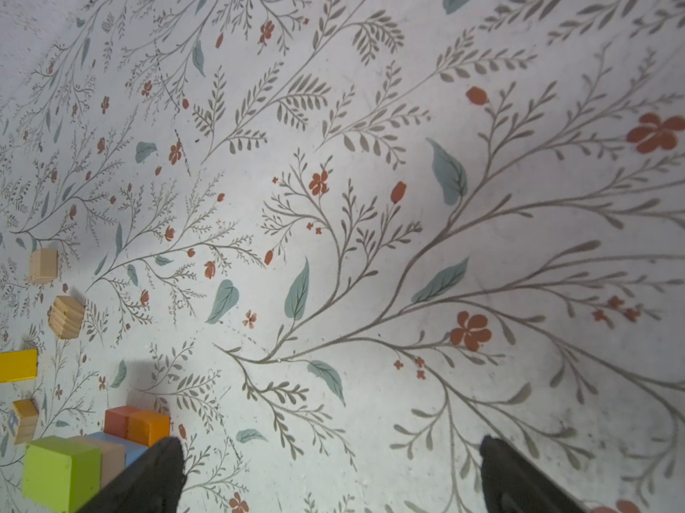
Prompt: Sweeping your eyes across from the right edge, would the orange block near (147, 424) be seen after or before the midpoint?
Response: after

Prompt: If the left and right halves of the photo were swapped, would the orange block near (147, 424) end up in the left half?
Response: no

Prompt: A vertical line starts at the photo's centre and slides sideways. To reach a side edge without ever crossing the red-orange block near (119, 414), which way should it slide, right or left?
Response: right

